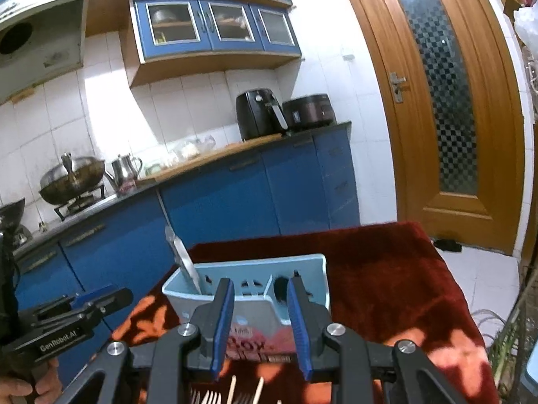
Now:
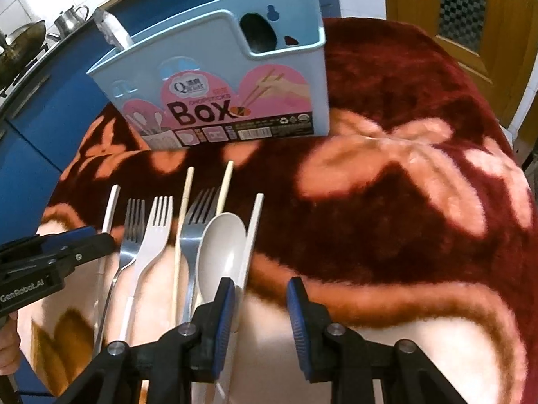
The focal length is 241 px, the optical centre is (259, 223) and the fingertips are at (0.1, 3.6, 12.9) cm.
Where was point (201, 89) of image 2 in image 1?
[247, 334]
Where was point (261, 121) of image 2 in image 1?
[284, 353]
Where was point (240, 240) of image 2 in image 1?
out of view
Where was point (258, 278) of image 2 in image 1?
out of view
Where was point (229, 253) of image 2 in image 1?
out of view
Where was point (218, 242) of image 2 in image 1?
out of view
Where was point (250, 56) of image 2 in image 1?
[281, 323]
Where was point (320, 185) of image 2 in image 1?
[319, 397]
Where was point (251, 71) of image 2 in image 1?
[281, 330]
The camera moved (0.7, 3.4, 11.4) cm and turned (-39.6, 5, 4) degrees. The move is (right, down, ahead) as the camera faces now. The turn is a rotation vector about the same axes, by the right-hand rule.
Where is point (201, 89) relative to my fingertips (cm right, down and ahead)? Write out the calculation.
In image 1: (247, 334)
Lens distortion: too large to triangulate
Depth by eye ≈ 14.6 cm
Right of the camera ≈ -4.1 cm
Down from the camera ≈ -9.4 cm
From the fingertips = (right, down, depth) - fingertips = (-4.1, -9.4, 14.6) - (0.1, 3.6, 12.9) = (-4.2, -13.0, 1.7) cm
If I closed now, would that point be between the fingertips? no
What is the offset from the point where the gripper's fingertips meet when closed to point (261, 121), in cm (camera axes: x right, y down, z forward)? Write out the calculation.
In image 1: (284, 353)
Lens distortion: too large to triangulate
Depth by eye ≈ 17.2 cm
Right of the camera ≈ 0.2 cm
Down from the camera ≈ -7.8 cm
From the fingertips = (right, down, depth) - fingertips = (0.2, -7.8, 17.2) - (0.1, 3.6, 12.9) = (0.1, -11.4, 4.3) cm
If I closed now, would that point be between the fingertips? no
